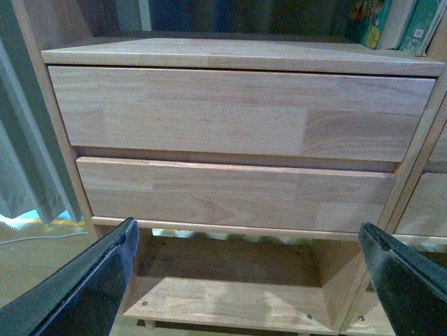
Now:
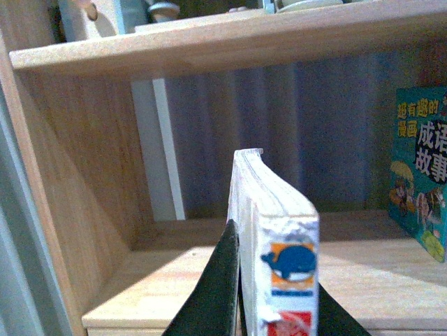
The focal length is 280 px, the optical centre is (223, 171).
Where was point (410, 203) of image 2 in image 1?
[364, 9]
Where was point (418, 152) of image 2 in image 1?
out of view
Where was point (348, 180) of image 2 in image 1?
[317, 11]
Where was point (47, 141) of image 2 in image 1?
out of view
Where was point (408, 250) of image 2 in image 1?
[350, 46]
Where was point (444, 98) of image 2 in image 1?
out of view
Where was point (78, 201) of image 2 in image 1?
out of view
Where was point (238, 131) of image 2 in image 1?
out of view
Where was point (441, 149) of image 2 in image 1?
out of view
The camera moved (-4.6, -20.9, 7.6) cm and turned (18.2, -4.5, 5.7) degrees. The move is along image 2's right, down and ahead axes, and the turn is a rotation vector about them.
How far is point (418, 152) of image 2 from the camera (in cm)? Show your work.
In image 1: out of view, so can't triangulate
Depth ≈ 44.6 cm
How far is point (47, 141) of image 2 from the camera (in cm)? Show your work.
In image 1: out of view, so can't triangulate
Depth ≈ 31.8 cm
